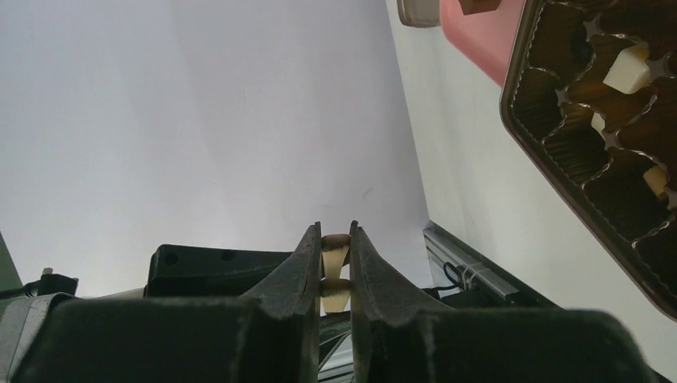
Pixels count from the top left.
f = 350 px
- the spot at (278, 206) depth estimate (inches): 31.3
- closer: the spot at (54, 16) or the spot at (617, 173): spot at (617, 173)
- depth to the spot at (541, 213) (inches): 13.7
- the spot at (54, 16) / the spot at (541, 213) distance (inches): 37.5
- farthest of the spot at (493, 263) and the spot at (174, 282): spot at (493, 263)
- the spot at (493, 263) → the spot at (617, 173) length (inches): 12.6
